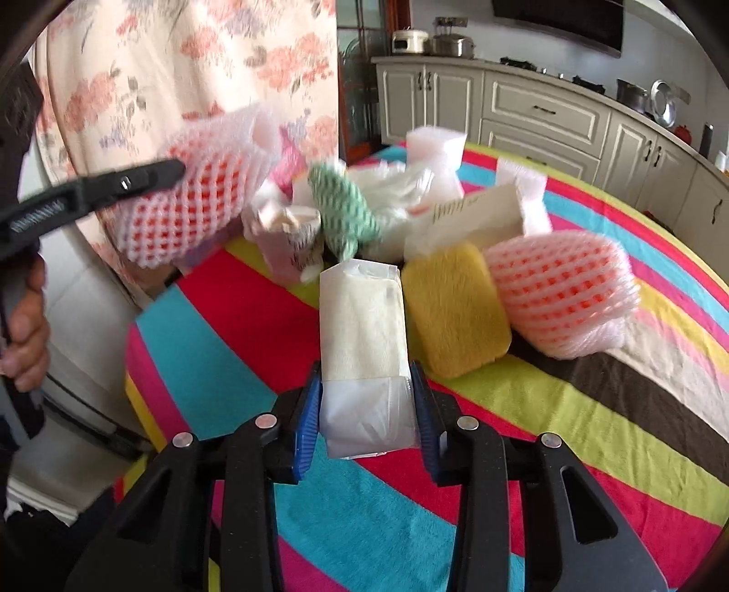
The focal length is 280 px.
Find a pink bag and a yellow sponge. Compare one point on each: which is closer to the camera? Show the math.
Pink bag: pixel (563, 284), depth ≈ 12.2 cm
Yellow sponge: pixel (451, 297), depth ≈ 14.8 cm
Comparison: 12.2 < 14.8
Closer to the camera: pink bag
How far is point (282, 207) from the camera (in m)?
0.201
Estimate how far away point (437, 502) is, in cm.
11.7
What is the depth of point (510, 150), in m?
1.322
